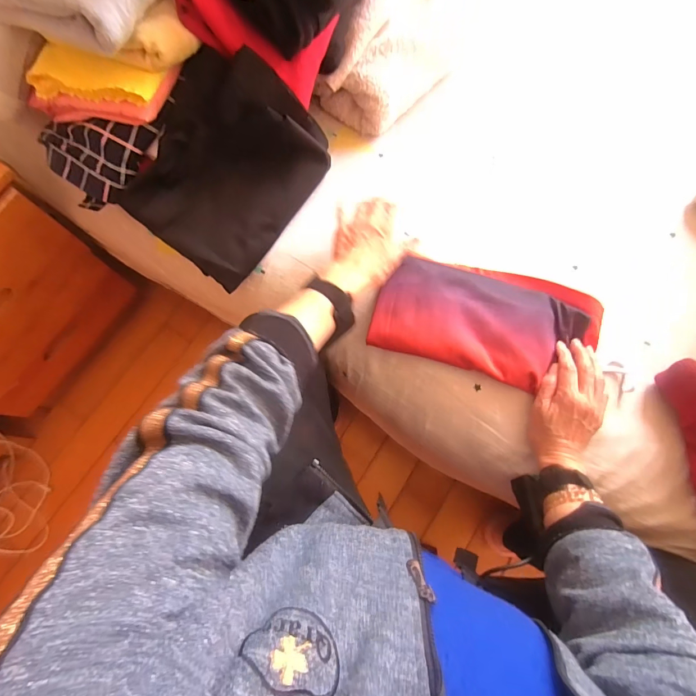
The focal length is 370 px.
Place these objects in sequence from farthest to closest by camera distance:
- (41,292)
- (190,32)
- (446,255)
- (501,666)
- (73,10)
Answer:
1. (41,292)
2. (446,255)
3. (190,32)
4. (73,10)
5. (501,666)

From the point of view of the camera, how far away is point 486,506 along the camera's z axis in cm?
84.0

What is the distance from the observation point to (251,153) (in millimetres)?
502

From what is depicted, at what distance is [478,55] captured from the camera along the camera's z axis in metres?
0.655

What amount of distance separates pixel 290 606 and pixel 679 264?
0.684 metres

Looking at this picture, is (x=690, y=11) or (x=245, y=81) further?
(x=690, y=11)

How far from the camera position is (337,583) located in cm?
24.0

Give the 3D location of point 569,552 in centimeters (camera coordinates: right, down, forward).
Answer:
(22.7, 21.0, 38.1)

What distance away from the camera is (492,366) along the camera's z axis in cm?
48.7

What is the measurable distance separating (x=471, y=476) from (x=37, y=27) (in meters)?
0.790

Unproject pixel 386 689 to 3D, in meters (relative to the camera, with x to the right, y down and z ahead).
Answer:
(0.019, 0.166, 0.177)

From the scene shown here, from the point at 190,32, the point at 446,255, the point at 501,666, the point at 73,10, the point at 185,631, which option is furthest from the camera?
the point at 446,255

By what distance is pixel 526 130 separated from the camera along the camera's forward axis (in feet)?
2.043

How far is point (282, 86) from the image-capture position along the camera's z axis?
0.502 meters

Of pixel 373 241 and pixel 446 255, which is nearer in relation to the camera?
pixel 373 241

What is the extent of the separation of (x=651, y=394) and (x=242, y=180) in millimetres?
629

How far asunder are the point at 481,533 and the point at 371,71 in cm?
90.7

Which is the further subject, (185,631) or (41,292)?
(41,292)

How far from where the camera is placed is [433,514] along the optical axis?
83.1cm

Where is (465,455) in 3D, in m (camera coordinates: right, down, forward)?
(0.172, 0.158, 0.546)

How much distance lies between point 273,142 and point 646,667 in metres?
0.639

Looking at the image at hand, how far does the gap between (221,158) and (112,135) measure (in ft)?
0.476

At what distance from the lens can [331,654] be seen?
0.188m
